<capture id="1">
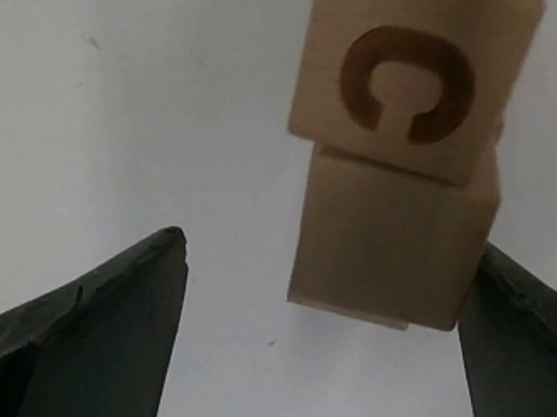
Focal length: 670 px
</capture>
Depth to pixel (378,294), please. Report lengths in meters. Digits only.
0.114
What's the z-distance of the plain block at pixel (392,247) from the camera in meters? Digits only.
0.107
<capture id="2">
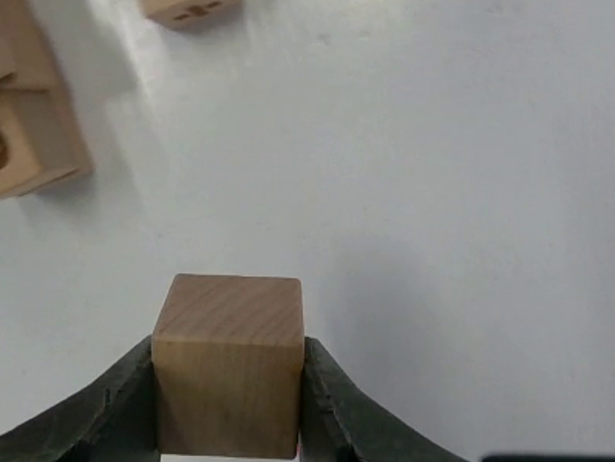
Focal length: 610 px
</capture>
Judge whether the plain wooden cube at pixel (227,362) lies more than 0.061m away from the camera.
yes
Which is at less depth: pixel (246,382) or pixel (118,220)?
pixel (246,382)
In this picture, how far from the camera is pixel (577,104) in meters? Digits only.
0.221
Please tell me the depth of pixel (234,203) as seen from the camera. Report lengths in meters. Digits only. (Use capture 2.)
0.234
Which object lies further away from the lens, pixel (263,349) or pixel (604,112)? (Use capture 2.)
pixel (604,112)
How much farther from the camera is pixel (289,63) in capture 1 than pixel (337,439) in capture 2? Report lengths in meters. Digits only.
0.123
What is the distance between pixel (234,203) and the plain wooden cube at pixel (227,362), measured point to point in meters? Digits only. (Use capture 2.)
0.124
